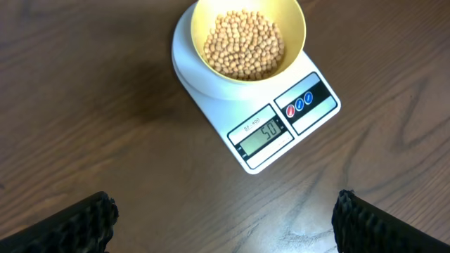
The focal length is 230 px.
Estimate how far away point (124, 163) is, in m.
0.296
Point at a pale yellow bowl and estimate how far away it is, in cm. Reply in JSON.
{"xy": [247, 41], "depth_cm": 27.0}
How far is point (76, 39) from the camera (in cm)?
31.9
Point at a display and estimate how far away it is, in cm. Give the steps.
Pixel: (261, 132)
Opposite edges: (244, 149), (277, 125)
Size in pixels = sqrt((277 - 244)^2 + (149 - 125)^2) = 41 px
Actual size: about 5.1 cm
Distance from the camera = focal length * actual size / size in pixels = 230 * 5.1 / 41 = 28.6 cm
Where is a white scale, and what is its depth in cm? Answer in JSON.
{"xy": [309, 115], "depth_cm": 28.9}
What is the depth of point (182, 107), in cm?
30.7
